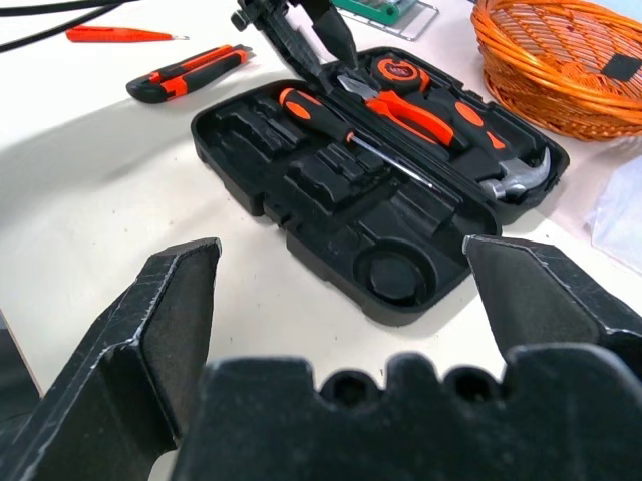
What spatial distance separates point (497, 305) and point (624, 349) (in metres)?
0.035

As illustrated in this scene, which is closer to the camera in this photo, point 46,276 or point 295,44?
point 46,276

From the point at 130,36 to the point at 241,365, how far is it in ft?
1.573

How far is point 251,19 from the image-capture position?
320 mm

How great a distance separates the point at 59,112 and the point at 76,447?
365 mm

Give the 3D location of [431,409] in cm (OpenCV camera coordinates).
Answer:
(1.6, 2.3, 5.3)

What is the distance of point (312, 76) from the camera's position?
0.353m

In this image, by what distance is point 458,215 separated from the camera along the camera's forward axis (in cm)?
31.3

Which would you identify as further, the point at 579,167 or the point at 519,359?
the point at 579,167

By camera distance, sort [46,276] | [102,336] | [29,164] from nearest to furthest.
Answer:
[102,336] → [46,276] → [29,164]

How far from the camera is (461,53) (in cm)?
52.5

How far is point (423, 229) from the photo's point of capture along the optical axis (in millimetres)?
292

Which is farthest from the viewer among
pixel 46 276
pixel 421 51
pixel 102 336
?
pixel 421 51

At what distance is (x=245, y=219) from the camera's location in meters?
0.294

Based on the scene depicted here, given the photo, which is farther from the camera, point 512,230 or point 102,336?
point 512,230

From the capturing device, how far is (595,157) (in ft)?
1.391

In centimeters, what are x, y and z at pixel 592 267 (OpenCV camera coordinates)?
(22.5, 2.2, 32.1)

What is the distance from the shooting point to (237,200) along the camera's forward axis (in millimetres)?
302

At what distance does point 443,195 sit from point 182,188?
0.205 m

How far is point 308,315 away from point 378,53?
32.6cm

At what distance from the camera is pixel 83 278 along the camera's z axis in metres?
0.245

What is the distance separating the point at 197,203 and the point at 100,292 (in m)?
0.092

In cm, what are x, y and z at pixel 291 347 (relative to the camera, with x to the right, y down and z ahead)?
(-1.5, 6.4, 23.8)
